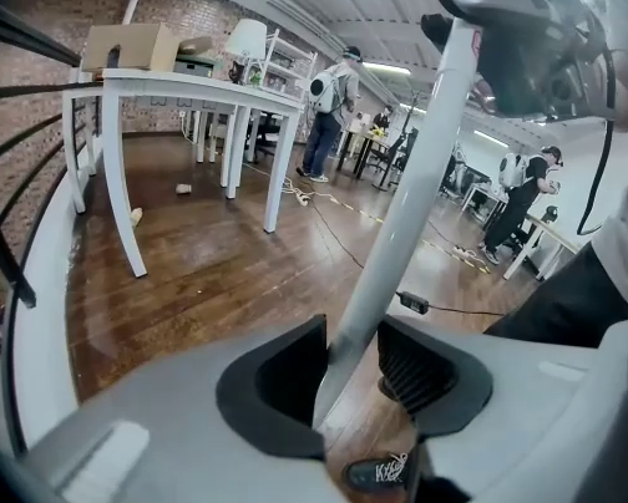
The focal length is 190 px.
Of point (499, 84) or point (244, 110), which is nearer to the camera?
point (499, 84)

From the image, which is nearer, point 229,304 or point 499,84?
point 499,84

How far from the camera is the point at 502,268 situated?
1.72 meters

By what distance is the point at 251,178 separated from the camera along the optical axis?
6.050ft

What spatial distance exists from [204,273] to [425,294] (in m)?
1.26

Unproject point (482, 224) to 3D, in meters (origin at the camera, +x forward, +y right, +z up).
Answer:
(3.463, 4.105, 0.549)

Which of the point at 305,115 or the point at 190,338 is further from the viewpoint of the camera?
the point at 305,115

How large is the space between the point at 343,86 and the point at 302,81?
239.3 cm

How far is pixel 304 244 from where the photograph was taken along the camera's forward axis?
3.976 feet

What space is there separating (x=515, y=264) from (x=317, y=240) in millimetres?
2189

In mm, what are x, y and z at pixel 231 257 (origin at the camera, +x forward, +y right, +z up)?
(969, -430, -35)

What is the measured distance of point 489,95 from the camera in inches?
3.17

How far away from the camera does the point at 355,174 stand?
3.28 m

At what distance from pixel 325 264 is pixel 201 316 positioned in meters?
0.68

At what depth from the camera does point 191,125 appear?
8.111 feet

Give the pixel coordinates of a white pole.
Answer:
[409, 201]

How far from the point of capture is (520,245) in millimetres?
2204

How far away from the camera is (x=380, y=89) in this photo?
13.691 feet
